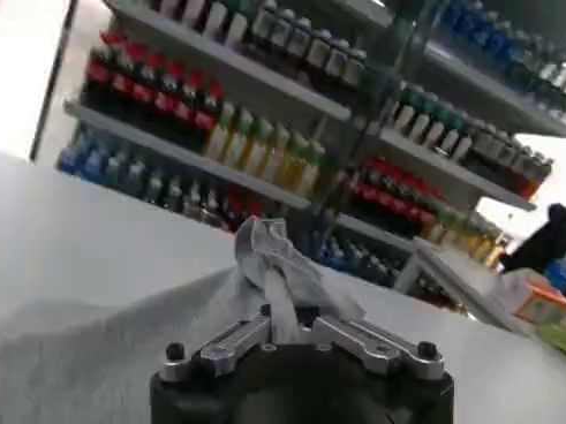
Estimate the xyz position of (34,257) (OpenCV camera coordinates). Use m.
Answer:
(-0.236, 0.043, 0.347)

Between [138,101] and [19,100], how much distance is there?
2.901 feet

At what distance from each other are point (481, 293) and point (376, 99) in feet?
2.23

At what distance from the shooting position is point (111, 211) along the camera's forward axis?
1.640 ft

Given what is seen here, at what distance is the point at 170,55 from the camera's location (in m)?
1.51

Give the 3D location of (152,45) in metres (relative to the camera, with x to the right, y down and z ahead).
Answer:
(-0.516, -0.658, 1.484)

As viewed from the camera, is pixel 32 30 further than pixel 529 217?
No

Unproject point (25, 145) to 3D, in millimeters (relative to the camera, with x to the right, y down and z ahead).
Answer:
(-1233, -318, 1762)

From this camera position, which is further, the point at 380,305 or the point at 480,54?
the point at 480,54

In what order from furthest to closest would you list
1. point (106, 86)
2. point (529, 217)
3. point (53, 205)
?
point (529, 217), point (106, 86), point (53, 205)

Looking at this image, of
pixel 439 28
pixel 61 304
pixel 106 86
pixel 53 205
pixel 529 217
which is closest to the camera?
pixel 61 304

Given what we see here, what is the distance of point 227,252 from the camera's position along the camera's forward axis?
1.797ft

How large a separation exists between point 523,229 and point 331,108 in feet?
3.89

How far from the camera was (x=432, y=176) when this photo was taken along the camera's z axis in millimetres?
1934

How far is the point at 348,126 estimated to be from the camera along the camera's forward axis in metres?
1.38

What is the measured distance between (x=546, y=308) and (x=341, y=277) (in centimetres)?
70.0

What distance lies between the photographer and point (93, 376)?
10.06 inches

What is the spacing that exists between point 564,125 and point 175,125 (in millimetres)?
1609

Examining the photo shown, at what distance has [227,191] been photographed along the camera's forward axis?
1.51m

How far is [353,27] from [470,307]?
3.593ft

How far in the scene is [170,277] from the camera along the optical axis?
0.42 m

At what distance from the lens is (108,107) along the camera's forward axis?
4.038 feet

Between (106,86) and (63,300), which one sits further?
(106,86)
